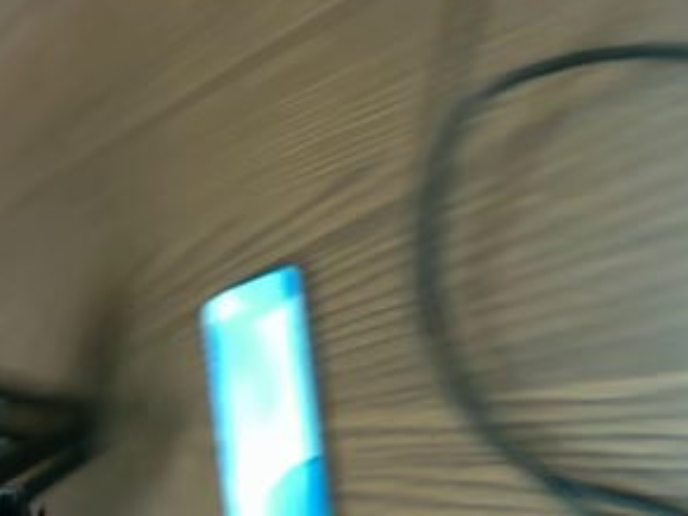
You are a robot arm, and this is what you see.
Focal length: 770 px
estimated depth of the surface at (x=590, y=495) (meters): 0.29
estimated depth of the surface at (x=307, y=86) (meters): 0.42
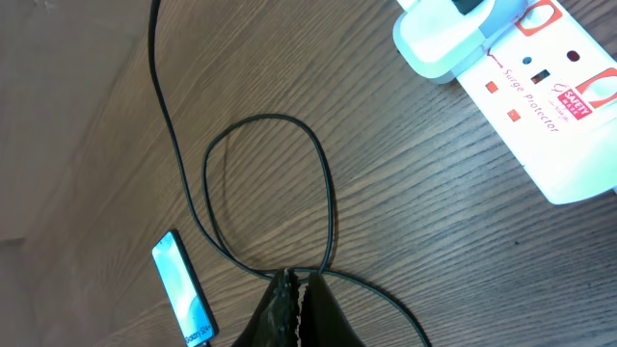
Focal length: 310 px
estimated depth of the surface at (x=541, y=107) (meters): 0.18
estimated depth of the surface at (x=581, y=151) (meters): 0.17
